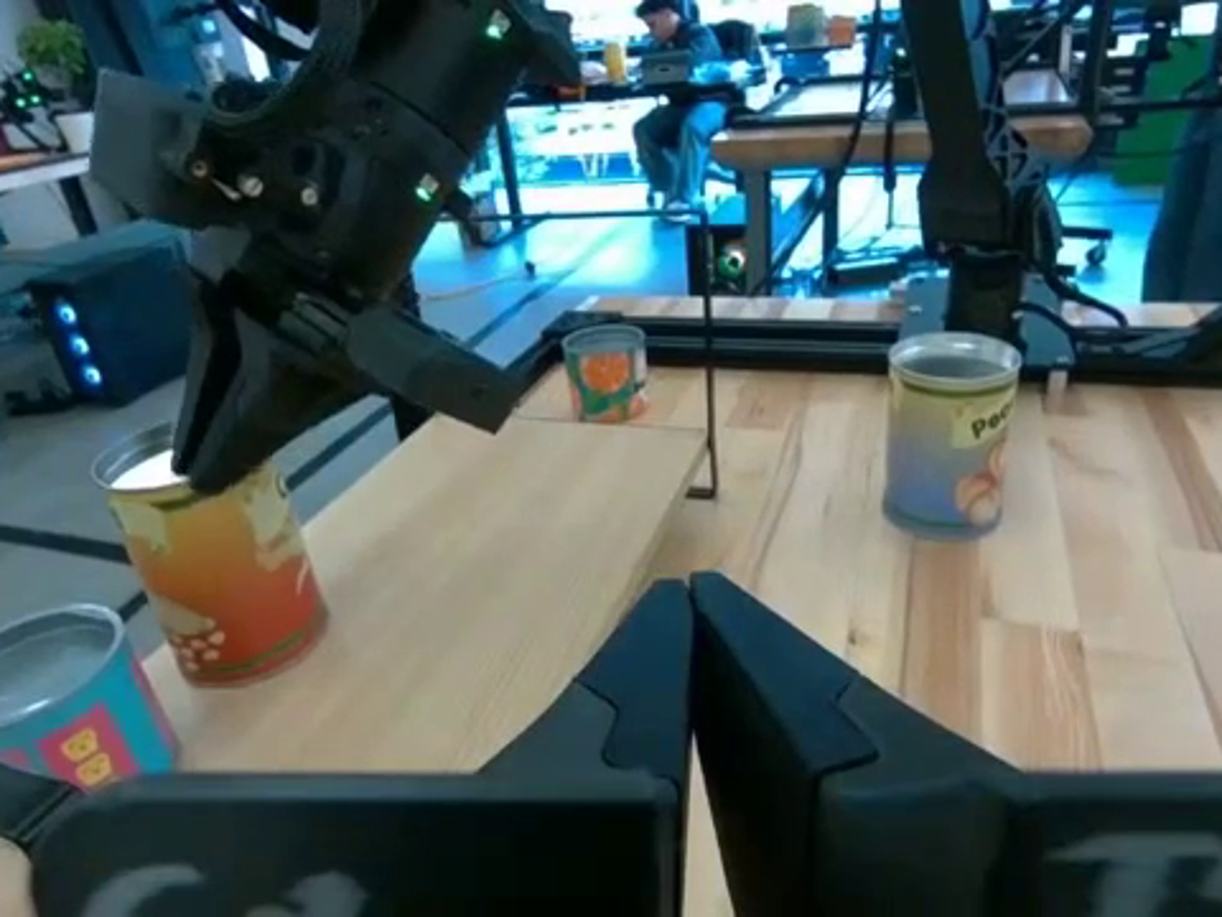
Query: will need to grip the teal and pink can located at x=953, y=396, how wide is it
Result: 6 cm.
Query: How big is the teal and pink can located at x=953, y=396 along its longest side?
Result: 11 cm.
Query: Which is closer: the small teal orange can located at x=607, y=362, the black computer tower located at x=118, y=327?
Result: The small teal orange can.
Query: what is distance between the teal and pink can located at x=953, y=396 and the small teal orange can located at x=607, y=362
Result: 27 cm.
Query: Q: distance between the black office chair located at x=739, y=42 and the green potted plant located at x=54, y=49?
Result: 274 cm.
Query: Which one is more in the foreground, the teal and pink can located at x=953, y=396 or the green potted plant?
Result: The teal and pink can.
